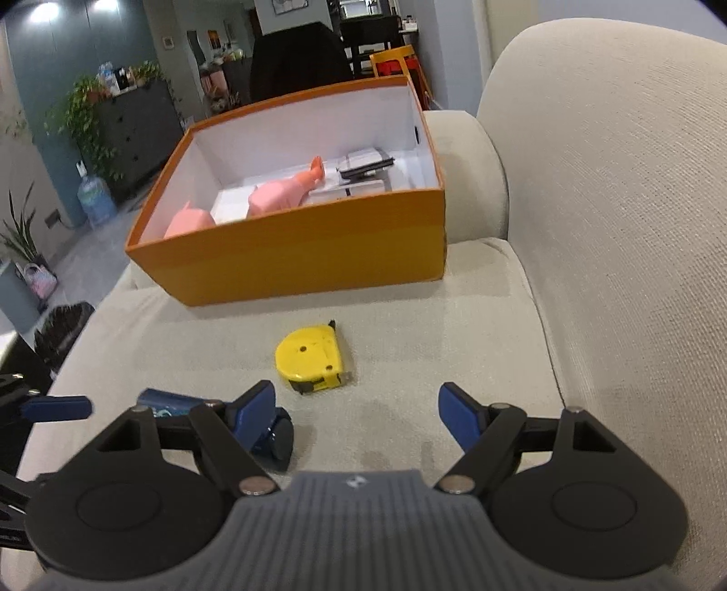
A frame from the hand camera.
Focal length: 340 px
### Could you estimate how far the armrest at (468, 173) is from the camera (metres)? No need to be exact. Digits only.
0.40

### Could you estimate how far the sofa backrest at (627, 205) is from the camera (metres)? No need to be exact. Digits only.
0.18

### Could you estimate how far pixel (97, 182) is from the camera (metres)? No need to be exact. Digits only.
1.96

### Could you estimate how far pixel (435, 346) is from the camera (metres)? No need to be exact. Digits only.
0.26

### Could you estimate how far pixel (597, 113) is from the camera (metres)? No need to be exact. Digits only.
0.20

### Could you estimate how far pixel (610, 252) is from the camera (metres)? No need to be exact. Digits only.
0.19

